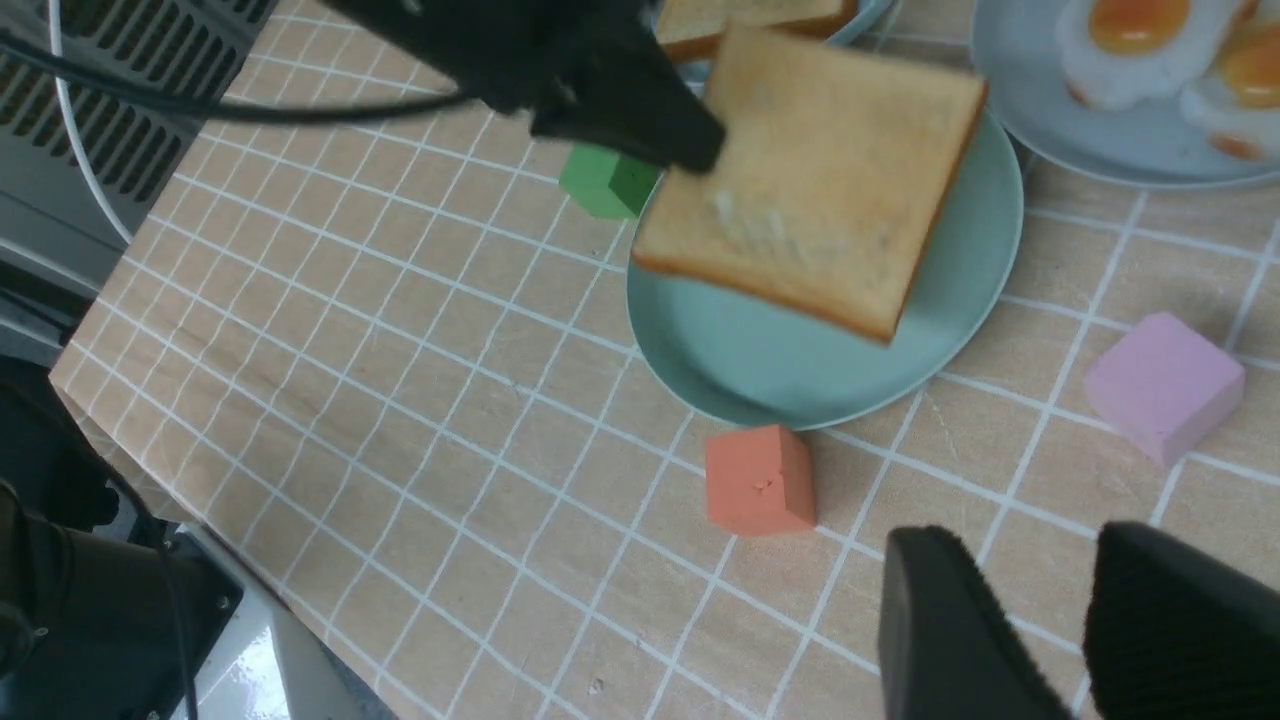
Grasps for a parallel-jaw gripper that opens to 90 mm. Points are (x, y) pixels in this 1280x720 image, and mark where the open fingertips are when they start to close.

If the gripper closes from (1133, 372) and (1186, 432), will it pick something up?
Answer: No

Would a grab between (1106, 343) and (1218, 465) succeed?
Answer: Yes

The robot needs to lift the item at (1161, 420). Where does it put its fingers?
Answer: [[1101, 456], [1226, 342]]

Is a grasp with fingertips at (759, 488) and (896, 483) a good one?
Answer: No

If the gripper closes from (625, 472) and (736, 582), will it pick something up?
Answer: No

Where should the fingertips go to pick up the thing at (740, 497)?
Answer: [[699, 513], [842, 478]]

